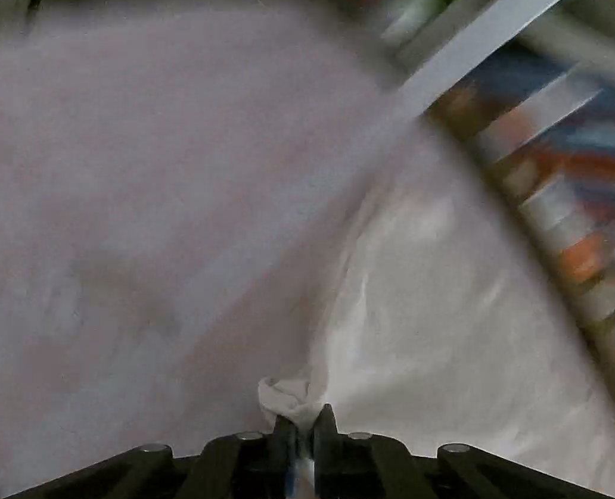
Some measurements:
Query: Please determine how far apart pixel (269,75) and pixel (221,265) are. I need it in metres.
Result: 0.197 meters
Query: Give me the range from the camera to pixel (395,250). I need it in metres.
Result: 0.335 meters
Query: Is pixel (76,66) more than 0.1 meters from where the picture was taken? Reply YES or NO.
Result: YES
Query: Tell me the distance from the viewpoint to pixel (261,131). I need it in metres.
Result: 0.309 meters
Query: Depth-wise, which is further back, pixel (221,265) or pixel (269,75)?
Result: Pixel (269,75)
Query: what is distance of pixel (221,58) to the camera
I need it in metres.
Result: 0.323 meters
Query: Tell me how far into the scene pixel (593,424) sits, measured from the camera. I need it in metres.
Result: 0.470 meters
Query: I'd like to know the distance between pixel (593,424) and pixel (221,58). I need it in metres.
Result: 0.605 meters
